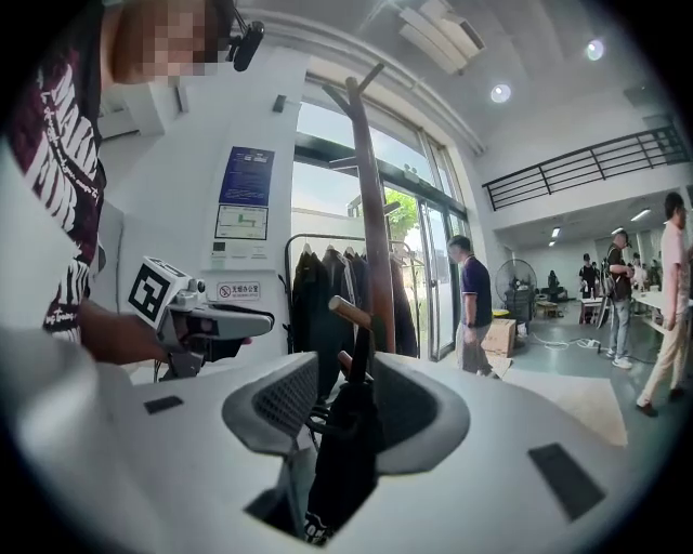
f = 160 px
Ranking the peg seen at (349, 315) and the surface at (474, 248) by depth, the farther comes out as the surface at (474, 248).
Of the surface at (288, 188) and the surface at (217, 295), the more remote from the camera is the surface at (288, 188).
Comparing how far the surface at (442, 329) and the surface at (231, 298) are from the camera, the nearer is the surface at (231, 298).
From the viewpoint of this photo, the surface at (416, 163) is 251.6 cm away.
